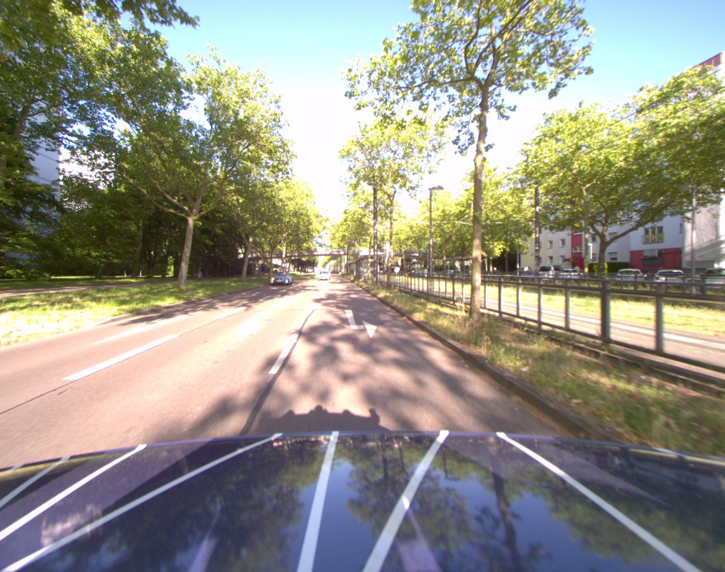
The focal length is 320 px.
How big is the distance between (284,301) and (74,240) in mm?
16858

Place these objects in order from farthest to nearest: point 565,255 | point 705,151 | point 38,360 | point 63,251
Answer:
point 565,255 → point 63,251 → point 705,151 → point 38,360

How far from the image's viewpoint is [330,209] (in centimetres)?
4168

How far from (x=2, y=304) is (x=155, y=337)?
7042 millimetres

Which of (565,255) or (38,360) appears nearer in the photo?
(38,360)

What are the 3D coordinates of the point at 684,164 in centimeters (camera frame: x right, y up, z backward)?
(1852, 713, -2010)

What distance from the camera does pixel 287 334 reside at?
825 cm

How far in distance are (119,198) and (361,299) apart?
19.8 meters

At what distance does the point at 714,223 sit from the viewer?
33246 mm

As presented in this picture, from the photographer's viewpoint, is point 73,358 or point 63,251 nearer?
point 73,358

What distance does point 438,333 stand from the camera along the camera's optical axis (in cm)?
734

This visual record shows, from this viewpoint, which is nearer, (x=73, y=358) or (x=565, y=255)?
(x=73, y=358)

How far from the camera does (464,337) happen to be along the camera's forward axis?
6.17 metres

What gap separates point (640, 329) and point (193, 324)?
39.9 ft

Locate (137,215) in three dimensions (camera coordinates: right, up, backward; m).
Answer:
(-18.11, 5.60, -24.08)

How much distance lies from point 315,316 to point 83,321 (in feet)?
23.5

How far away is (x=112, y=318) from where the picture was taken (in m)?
9.71

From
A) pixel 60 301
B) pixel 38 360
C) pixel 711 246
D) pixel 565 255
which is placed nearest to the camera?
pixel 38 360

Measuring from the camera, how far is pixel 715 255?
1314 inches

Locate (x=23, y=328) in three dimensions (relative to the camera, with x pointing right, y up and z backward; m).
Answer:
(-9.04, -1.13, -7.88)

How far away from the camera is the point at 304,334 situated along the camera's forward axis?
27.0ft

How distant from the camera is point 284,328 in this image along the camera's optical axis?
29.8ft

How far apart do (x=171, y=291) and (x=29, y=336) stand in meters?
10.6
